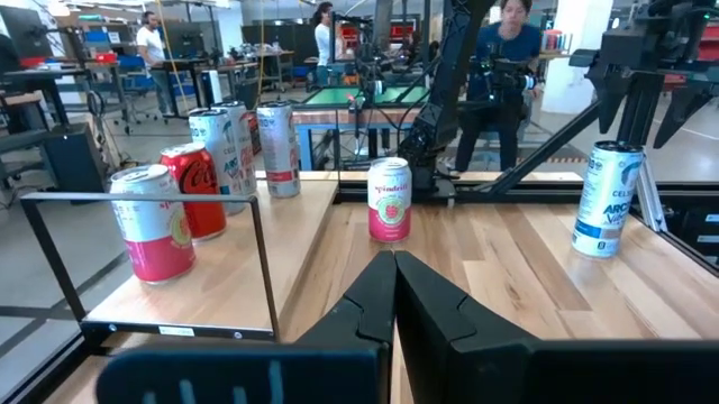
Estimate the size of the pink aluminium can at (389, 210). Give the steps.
Physical size ≈ 12.7 cm
Edge pixels: (389, 158), (389, 241)
Size in the image = 241 − 158 = 83 px
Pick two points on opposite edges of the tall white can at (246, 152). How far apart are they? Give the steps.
Physical size ≈ 15.1 cm
Edge pixels: (229, 102), (257, 184)
Size in the image = √((257 − 229)² + (184 − 102)²) = 87 px
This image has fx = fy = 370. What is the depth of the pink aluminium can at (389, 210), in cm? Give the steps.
Distance from the camera = focal length × physical size ÷ size in the image = 370 × 12.7 ÷ 83 = 56.6 cm
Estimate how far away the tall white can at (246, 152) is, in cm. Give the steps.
Distance from the camera = focal length × physical size ÷ size in the image = 370 × 15.1 ÷ 87 = 64.2 cm
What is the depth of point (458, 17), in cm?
56.0
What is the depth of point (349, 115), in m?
1.752
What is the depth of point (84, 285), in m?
1.944
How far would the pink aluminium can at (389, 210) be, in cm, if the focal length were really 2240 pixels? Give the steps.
Distance from the camera = focal length × physical size ÷ size in the image = 2240 × 12.7 ÷ 83 = 342.7 cm
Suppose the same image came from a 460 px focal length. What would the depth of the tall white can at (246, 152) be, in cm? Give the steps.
Distance from the camera = focal length × physical size ÷ size in the image = 460 × 15.1 ÷ 87 = 79.8 cm
